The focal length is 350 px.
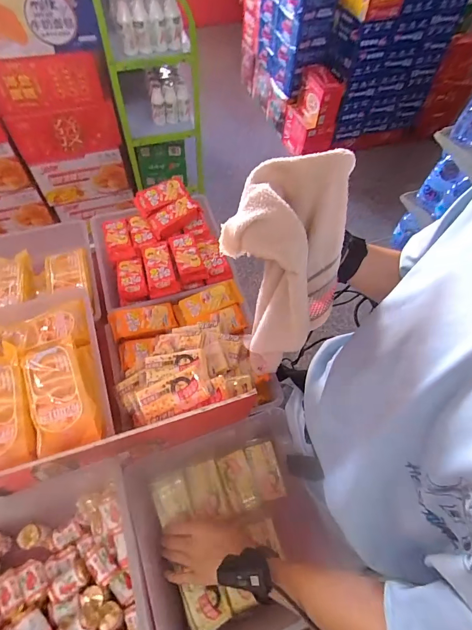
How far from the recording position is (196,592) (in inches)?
21.67

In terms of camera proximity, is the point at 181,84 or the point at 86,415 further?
the point at 181,84

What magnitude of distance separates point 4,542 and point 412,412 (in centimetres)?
61.5

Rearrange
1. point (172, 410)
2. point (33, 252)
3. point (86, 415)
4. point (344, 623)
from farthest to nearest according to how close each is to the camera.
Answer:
point (33, 252), point (172, 410), point (86, 415), point (344, 623)

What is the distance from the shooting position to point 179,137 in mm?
1431

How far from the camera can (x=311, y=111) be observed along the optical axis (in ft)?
6.325

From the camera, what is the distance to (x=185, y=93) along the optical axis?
4.312ft

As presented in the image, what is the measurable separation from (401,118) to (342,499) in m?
2.190

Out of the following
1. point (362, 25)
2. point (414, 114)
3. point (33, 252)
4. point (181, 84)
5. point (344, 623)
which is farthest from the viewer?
point (414, 114)

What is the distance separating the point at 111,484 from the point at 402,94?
2162 mm

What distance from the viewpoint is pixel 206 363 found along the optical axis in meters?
0.596

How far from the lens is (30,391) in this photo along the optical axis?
503mm

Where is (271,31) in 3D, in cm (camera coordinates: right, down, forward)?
(18.3, -145.1, 177.9)

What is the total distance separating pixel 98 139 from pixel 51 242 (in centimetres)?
84.6

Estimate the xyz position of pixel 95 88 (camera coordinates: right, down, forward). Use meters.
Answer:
(-0.526, -0.846, 1.303)

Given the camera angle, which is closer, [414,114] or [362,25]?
[362,25]

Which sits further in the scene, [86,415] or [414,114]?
[414,114]

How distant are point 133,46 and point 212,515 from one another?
1322 mm

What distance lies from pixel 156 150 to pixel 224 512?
1.376 m

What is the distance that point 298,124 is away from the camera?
6.681ft

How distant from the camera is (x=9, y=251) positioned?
0.837 m

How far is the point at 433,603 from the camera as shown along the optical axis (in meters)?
0.284

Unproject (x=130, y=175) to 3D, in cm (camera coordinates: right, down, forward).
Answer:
(-51.3, -67.7, 169.5)
